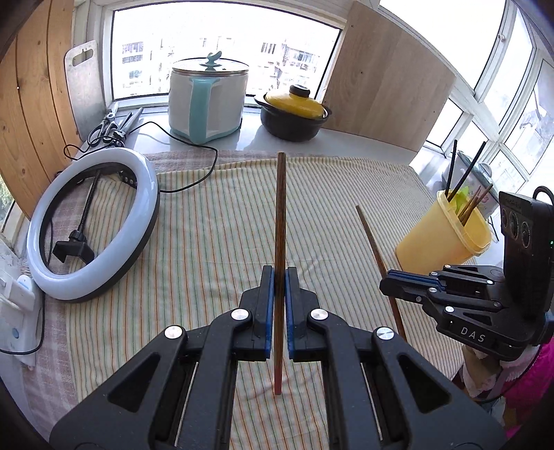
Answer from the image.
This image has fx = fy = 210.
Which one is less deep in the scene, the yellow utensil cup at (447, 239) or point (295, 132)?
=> The yellow utensil cup at (447, 239)
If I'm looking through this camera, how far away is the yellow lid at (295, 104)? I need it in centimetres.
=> 41.9 centimetres
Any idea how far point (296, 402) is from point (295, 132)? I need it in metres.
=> 0.491 metres
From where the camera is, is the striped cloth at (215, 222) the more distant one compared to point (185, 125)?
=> No
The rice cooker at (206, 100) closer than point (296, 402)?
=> No
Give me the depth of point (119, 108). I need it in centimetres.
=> 40.5 centimetres
